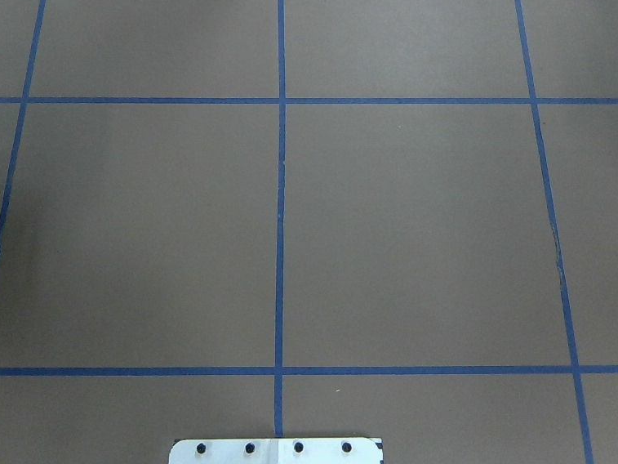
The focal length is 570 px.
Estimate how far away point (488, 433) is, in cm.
73.4
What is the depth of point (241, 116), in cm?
89.0
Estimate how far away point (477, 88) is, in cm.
91.2
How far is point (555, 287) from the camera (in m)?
0.799
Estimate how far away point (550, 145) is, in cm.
87.9
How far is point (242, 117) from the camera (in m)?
0.890
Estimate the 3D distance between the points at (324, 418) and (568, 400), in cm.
32.3
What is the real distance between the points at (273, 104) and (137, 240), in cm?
29.3
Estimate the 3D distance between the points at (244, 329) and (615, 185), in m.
0.588
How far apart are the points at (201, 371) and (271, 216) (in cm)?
23.0
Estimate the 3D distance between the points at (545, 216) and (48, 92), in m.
0.783
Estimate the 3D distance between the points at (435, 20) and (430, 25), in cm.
1.6
